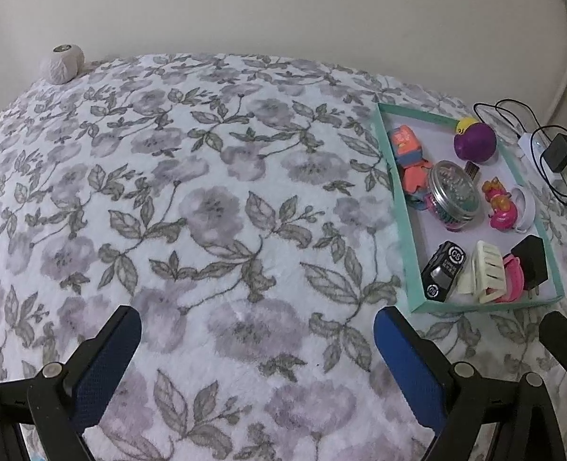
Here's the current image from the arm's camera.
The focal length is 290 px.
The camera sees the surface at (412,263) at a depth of 23.9 centimeters.
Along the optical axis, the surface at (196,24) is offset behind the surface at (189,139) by 13.8 centimeters.
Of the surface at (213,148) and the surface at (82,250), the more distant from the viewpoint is the surface at (213,148).
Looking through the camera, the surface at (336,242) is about 27.1 centimeters away.
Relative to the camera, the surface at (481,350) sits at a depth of 21.3 centimeters.
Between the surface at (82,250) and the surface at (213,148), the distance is 19.3 centimeters.
